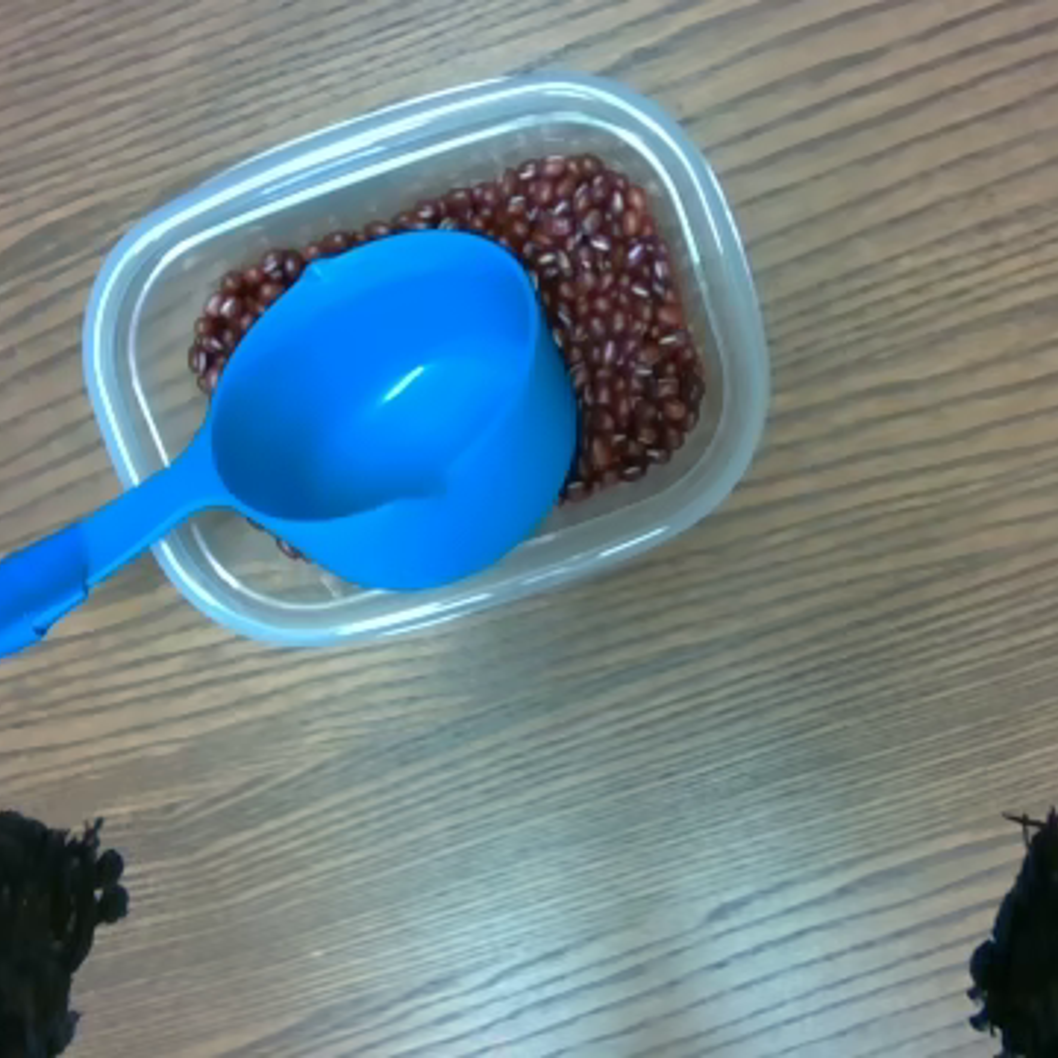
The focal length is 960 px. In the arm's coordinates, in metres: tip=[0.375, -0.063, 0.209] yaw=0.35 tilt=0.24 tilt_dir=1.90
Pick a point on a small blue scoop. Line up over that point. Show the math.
Small blue scoop: pixel (383, 442)
Going straight down, the gripper lands at: (555, 554)
Gap right in the picture ≈ -0.048 m
Gap up in the picture ≈ 0.025 m
Picture right, in the arm's axes = (cos(yaw), sin(yaw)) = (cos(0.35), sin(0.35)) = (0.939, 0.343)
Picture up, in the arm's axes = (-sin(yaw), cos(yaw)) = (-0.343, 0.939)
Move = gap right · picture right + gap up · picture up = -0.048 · (0.939, 0.343) + 0.025 · (-0.343, 0.939) = (-0.054, 0.007) m
Target = tip + move = (0.375, -0.063) + (-0.054, 0.007) = (0.321, -0.056) m
Distance to move = √((-0.054)² + 0.007²) = 0.054 m
Lined up before moving (within 0.02 m)? 0.054 ≥ 0.02, so no
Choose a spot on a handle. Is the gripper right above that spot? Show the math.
Handle: pixel (7, 606)
Going straight down, the gripper lands at: (555, 554)
Gap right in the picture ≈ -0.130 m
Gap up in the picture ≈ -0.009 m
Picture right, in the arm's axes = (cos(yaw), sin(yaw)) = (cos(0.35), sin(0.35)) = (0.939, 0.343)
Picture up, in the arm's axes = (-sin(yaw), cos(yaw)) = (-0.343, 0.939)
Move = gap right · picture right + gap up · picture up = -0.130 · (0.939, 0.343) + (-0.009) · (-0.343, 0.939) = (-0.119, -0.053) m
Target = tip + move = (0.375, -0.063) + (-0.119, -0.053) = (0.256, -0.116) m
Distance to move = √((-0.119)² + (-0.053)²) = 0.130 m
Lined up (within 0.02 m)? 0.130 ≥ 0.02, so no
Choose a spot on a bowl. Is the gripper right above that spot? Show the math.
Bowl: pixel (345, 174)
Going straight down, the gripper lands at: (555, 554)
Gap right in the picture ≈ -0.051 m
Gap up in the picture ≈ 0.092 m
Picture right, in the arm's axes = (cos(yaw), sin(yaw)) = (cos(0.35), sin(0.35)) = (0.939, 0.343)
Picture up, in the arm's axes = (-sin(yaw), cos(yaw)) = (-0.343, 0.939)
Move = gap right · picture right + gap up · picture up = -0.051 · (0.939, 0.343) + 0.092 · (-0.343, 0.939) = (-0.079, 0.069) m
Target = tip + move = (0.375, -0.063) + (-0.079, 0.069) = (0.296, 0.006) m
Distance to move = √((-0.079)² + 0.069²) = 0.105 m
Lined up (within 0.02 m)? 0.105 ≥ 0.02, so no
